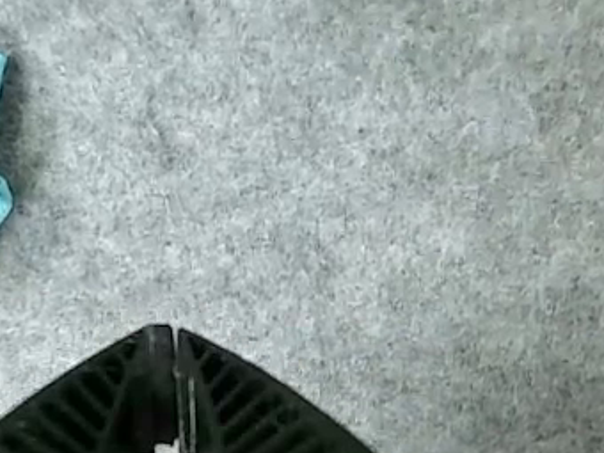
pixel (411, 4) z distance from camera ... 19.7 cm
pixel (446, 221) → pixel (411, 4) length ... 5.6 cm
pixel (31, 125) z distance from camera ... 19.8 cm
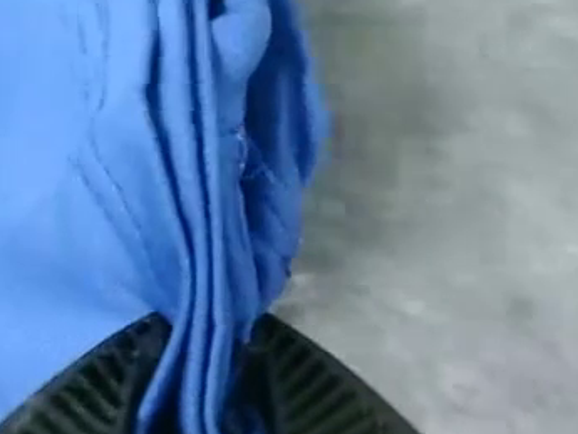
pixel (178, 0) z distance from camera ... 11.9 cm
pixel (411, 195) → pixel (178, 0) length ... 8.5 cm
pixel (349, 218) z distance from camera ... 18.7 cm
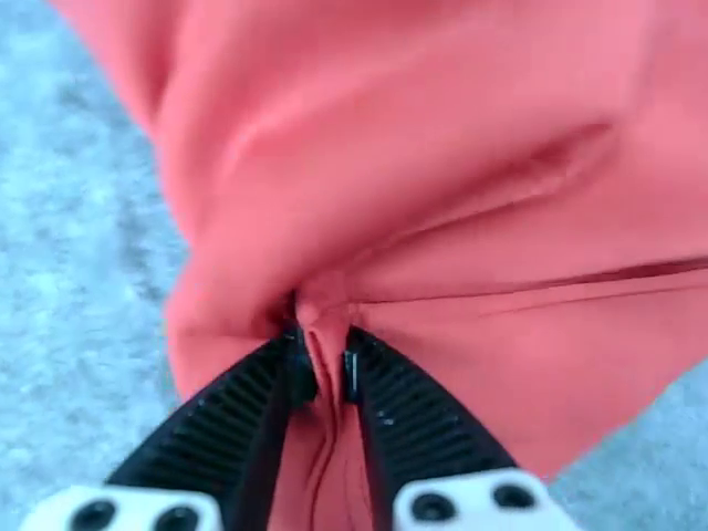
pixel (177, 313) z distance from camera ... 13.1 cm
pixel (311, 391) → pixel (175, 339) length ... 3.9 cm
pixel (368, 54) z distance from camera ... 12.5 cm
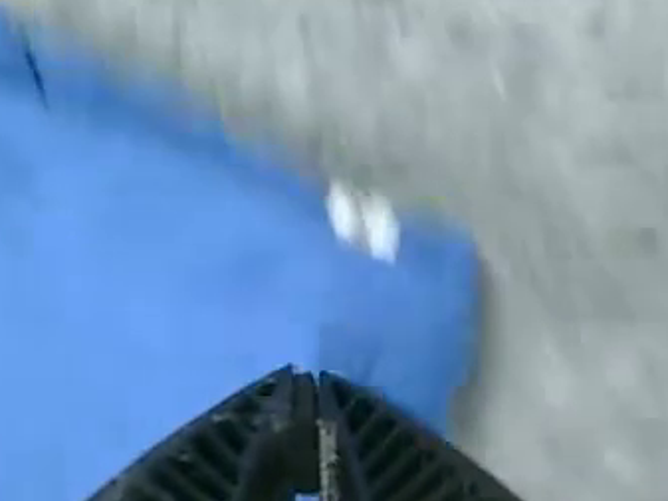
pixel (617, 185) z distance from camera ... 15.9 cm
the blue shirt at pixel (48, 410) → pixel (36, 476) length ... 1.4 cm
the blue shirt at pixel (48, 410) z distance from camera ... 16.8 cm
